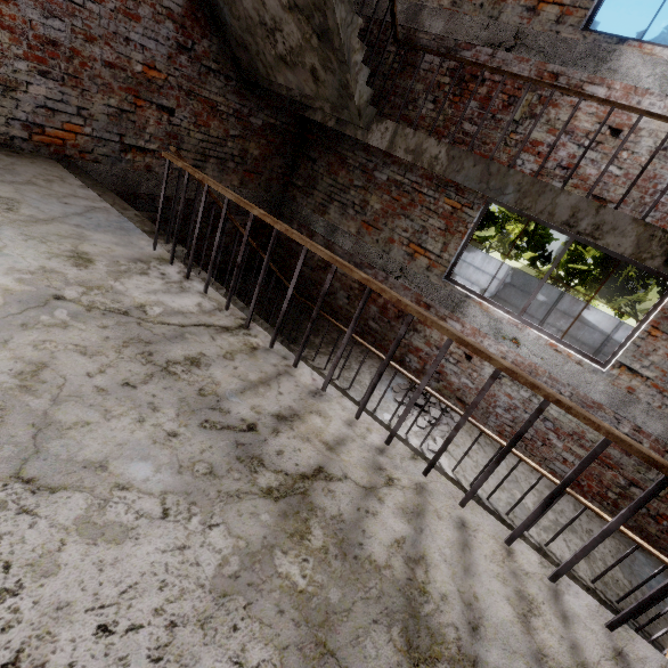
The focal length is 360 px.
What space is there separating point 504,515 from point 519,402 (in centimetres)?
178

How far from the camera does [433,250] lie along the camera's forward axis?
5903 mm

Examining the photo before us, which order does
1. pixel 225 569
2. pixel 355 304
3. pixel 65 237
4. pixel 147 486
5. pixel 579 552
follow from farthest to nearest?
pixel 355 304
pixel 65 237
pixel 579 552
pixel 147 486
pixel 225 569

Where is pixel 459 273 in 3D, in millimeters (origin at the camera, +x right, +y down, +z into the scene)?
(7485, -3638, 21372)

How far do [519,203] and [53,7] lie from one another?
5060mm

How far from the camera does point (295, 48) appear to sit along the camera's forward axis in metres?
4.07

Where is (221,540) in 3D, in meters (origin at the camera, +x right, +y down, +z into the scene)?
(-0.42, 0.78, 1.40)

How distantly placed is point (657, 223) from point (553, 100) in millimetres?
2034

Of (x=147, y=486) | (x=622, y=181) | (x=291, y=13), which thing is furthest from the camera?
(x=622, y=181)

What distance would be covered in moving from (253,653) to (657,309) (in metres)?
5.67

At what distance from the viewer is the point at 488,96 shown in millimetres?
5029

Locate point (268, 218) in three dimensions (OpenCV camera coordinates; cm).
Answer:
(-42, -75, 235)

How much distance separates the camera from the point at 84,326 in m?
2.10

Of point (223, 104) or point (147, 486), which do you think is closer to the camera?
point (147, 486)

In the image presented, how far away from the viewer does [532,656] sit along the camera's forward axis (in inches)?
57.6

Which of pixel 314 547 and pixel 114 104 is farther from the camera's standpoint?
pixel 114 104

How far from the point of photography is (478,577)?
5.47 feet

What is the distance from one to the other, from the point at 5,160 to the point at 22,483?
3.91 meters

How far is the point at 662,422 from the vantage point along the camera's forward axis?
4.65 m

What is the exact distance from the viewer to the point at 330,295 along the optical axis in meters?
7.27

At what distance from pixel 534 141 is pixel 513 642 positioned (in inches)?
216

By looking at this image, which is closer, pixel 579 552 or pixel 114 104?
pixel 579 552

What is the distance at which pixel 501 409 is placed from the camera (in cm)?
580
